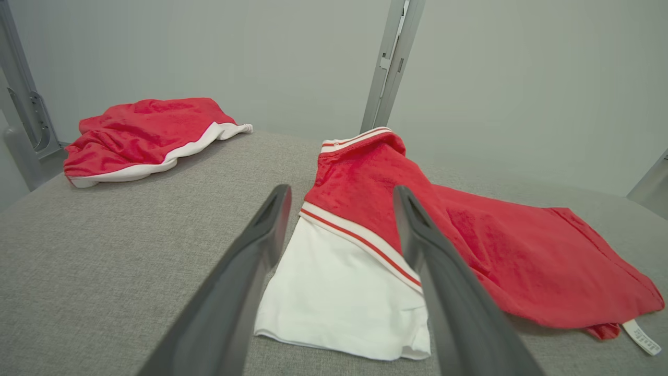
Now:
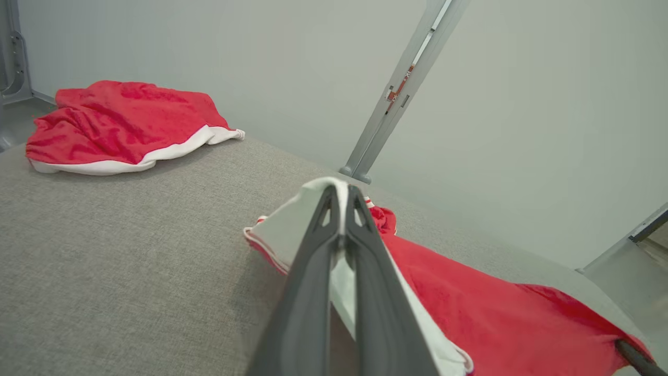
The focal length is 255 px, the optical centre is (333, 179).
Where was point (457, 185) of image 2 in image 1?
[474, 137]
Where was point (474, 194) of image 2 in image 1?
[493, 143]
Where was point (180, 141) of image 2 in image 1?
[194, 139]
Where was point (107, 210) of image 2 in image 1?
[144, 205]
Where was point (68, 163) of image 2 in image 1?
[101, 173]
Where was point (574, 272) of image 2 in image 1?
[614, 195]
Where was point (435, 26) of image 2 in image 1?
out of view
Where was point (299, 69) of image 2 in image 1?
[290, 60]
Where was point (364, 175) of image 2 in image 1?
hidden
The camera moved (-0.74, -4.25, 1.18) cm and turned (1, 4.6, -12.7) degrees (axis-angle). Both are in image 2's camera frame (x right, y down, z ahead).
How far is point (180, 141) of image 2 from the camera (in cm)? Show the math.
In image 1: (194, 139)
Lens distortion: small
With the camera's turn undone = (194, 139) rotated by (-1, -4.6, 12.7) degrees = (179, 109)
Shift in y = 109 - 141 = -32 px
Pixels from centre = 109 - 179 = -70 px
Depth = (focal length * move down - pixels from centre * move ahead) / shift = (255 * (-4.25) - (-70) * 1.18) / (-32) = (-1083.75 - (-82.6)) / (-32) = -1001.15 / (-32) = 31.3 cm
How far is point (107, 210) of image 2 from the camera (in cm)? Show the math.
In image 1: (144, 205)
Lens distortion: too large to triangulate
Depth by eye ~ 22.3 cm
